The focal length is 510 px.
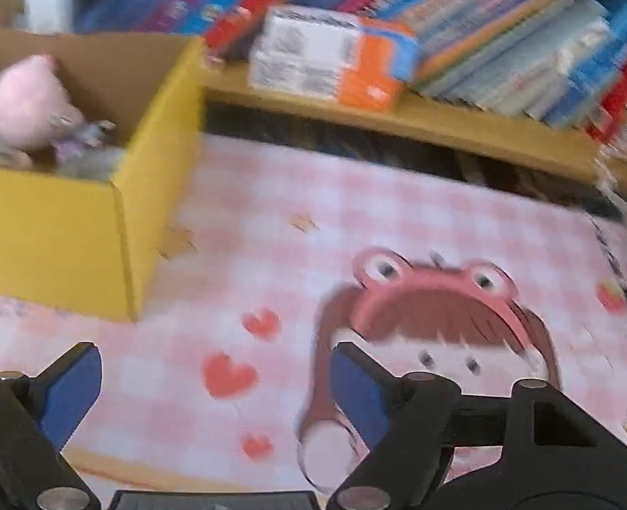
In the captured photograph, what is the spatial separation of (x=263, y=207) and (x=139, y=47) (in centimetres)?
17.5

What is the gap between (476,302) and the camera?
15.60 inches

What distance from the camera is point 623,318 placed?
0.413 metres

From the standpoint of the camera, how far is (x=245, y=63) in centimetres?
52.2

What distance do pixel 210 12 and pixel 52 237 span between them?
0.335 metres

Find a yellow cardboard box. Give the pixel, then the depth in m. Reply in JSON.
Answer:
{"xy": [3, 220], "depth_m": 0.260}

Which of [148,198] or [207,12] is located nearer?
[148,198]

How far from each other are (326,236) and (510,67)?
0.294 metres

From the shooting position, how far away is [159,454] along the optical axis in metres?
0.267

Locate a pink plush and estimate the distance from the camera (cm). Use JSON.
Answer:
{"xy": [23, 103], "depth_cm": 35.0}

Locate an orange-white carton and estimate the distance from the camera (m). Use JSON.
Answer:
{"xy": [333, 55], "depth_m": 0.462}

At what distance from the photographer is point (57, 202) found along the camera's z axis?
249 millimetres

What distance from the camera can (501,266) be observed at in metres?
0.431

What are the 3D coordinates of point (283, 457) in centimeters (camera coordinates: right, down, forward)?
(-1.4, 11.8, 28.2)

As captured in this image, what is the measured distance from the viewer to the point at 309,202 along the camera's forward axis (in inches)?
17.53

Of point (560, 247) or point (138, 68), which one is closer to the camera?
point (138, 68)

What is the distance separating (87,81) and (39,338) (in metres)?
0.246

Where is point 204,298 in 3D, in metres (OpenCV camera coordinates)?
(-0.076, 0.031, 0.353)

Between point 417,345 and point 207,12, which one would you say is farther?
point 207,12

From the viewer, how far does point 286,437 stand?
0.291 m
